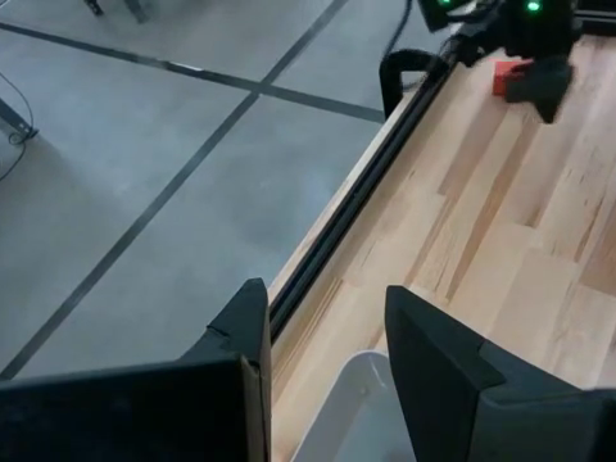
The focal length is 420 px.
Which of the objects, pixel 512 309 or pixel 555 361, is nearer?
pixel 555 361

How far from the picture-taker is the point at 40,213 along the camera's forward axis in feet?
7.061

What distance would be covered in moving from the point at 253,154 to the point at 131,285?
78.0 centimetres

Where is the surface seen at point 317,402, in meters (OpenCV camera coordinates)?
(0.009, 0.164, 0.396)

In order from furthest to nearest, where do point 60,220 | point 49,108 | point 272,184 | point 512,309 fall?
1. point 49,108
2. point 60,220
3. point 272,184
4. point 512,309

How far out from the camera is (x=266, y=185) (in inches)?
71.35

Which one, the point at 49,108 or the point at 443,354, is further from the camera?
the point at 49,108

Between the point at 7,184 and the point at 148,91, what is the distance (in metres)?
0.952

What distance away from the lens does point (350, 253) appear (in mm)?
478

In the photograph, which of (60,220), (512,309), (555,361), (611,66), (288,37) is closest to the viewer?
(555,361)

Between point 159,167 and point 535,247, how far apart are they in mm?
1964

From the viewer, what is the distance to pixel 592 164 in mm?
452

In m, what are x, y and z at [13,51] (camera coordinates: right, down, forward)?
(-2.409, -1.465, 3.449)

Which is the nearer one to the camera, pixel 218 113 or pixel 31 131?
pixel 218 113

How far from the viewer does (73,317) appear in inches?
66.98

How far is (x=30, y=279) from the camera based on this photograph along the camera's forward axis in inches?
75.06

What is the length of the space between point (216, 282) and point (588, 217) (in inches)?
53.15

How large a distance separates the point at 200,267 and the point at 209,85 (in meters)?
1.230

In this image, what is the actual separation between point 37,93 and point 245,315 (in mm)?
3544

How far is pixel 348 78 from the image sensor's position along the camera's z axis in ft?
6.804

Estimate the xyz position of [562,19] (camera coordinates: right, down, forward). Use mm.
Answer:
(216, -179, 345)

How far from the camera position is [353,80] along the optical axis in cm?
205.7

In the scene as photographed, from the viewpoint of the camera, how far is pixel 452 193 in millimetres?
485
